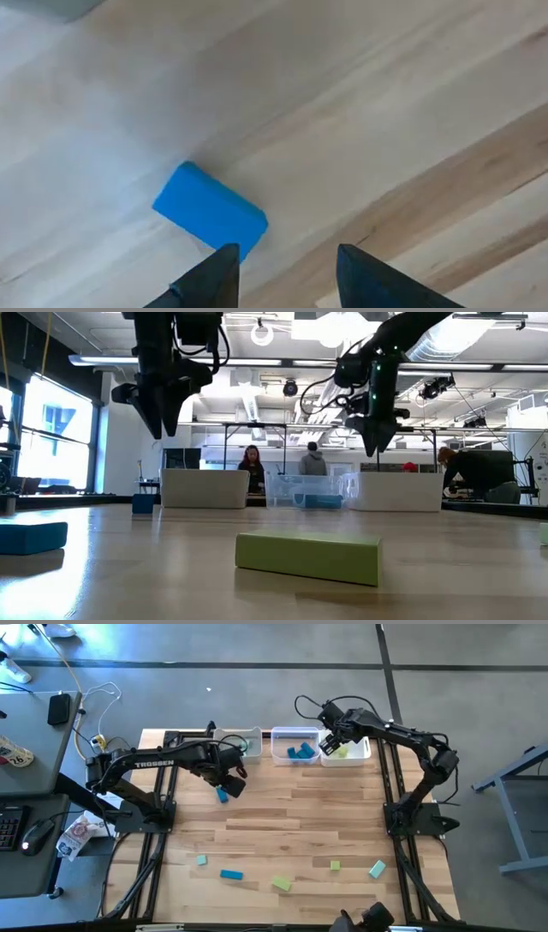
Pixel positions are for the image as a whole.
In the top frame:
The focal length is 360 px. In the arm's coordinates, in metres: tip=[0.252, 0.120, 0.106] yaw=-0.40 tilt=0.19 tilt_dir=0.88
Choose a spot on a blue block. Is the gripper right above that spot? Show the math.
Blue block: at (210, 210)
Spot straight below the gripper: (268, 200)
Offset right in the image: about -0.034 m
Offset up in the image: about 0.000 m
Image right, in the arm's axes = (cos(yaw), sin(yaw)) = (cos(-0.40), sin(-0.40)) = (0.921, -0.389)
Image up, in the arm's axes = (-sin(yaw), cos(yaw)) = (0.389, 0.921)
Move = offset right * image right + offset up * image up = -0.034 * (0.921, -0.389) + 0.000 * (0.389, 0.921) = (-0.031, 0.013) m
New position = tip + move = (0.252, 0.120) + (-0.031, 0.013) = (0.221, 0.133) m
Distance to move = sqrt((-0.031)^2 + 0.013^2) = 0.034 m
Lined up (within 0.02 m)? 0.034 >= 0.02, so no
